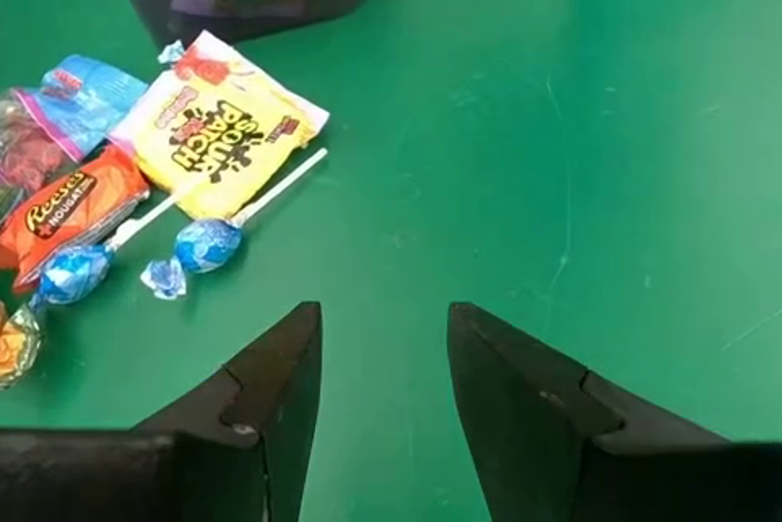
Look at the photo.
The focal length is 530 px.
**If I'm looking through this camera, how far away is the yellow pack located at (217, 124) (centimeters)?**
About 23.6 centimeters.

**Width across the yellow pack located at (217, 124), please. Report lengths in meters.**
About 0.072 meters.

